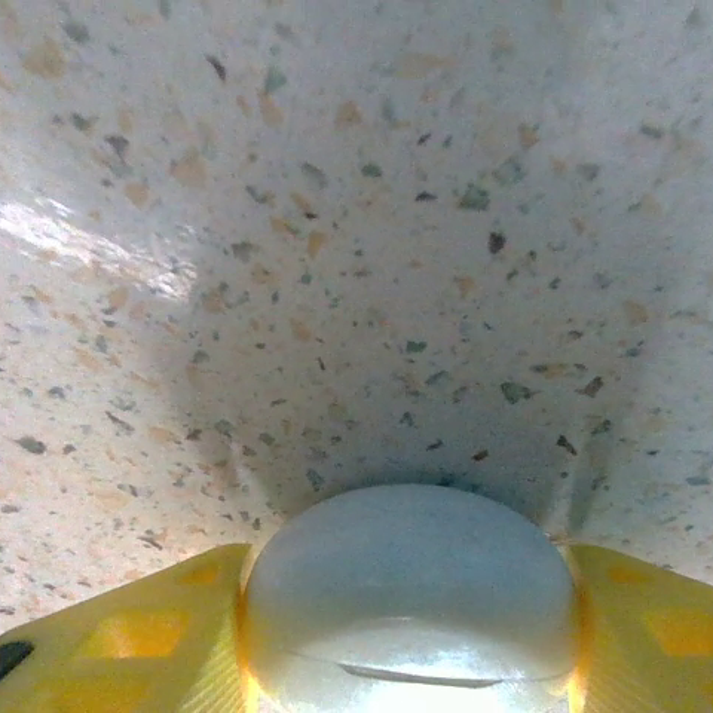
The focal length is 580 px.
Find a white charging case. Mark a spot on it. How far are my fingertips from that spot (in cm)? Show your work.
Where the fingertips would meet: pixel (413, 578), depth: about 9.3 cm
White charging case: pixel (400, 597), depth: about 7.0 cm
Ahead = object depth - fingertip depth = 7.0 - 9.3 = -2.3 cm
Right of the fingertips: about -0.2 cm
Down from the fingertips: about -0.6 cm
Distance = sqrt(ahead^2 + right^2 + down^2) = sqrt((-2.3)^2 + (-0.2)^2 + (-0.6)^2) = 2.4 cm
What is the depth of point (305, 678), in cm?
7.5
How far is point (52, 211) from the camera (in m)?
0.065
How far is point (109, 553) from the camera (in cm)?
9.8
